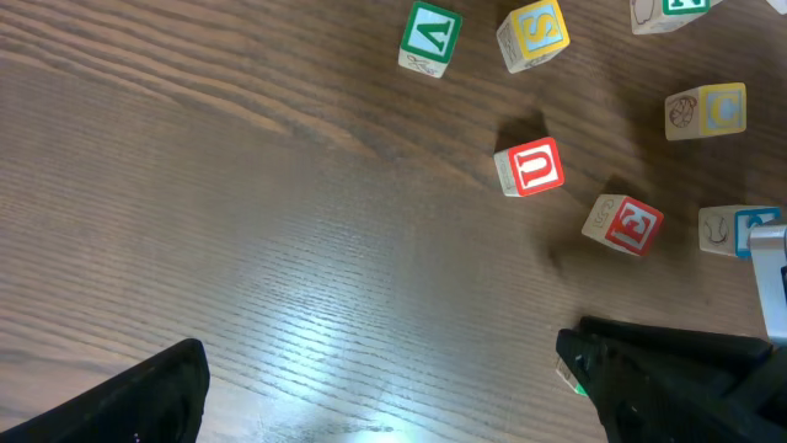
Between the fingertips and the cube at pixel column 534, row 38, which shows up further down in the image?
The fingertips.
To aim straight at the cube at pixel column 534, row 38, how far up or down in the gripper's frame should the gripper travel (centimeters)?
Up by 6.6cm.
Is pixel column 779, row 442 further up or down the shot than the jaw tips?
Down.
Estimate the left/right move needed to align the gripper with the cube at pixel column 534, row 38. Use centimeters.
Right by 8.2cm.
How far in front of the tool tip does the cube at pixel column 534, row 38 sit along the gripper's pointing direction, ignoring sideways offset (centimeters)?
18.8cm.
